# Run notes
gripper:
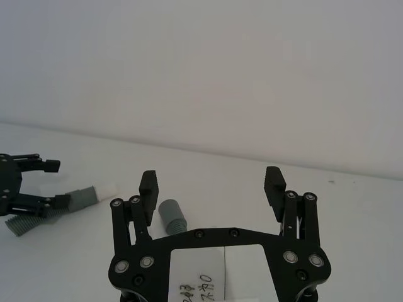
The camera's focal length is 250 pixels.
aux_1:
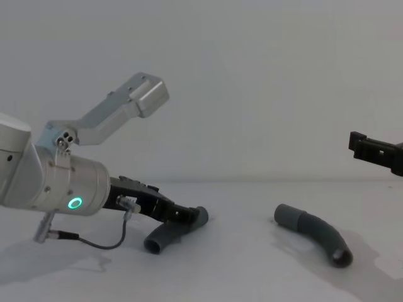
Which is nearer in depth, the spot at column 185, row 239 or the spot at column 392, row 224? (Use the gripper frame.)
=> The spot at column 185, row 239 is closer.
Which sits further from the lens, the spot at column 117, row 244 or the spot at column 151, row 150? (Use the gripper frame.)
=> The spot at column 151, row 150, by depth.
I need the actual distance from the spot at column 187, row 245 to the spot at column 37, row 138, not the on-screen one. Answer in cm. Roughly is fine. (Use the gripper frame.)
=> They're about 51cm apart.
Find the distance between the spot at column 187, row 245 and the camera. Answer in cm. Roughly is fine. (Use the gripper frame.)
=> Somewhere near 11cm.
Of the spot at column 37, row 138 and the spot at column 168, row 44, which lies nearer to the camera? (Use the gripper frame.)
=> The spot at column 168, row 44.
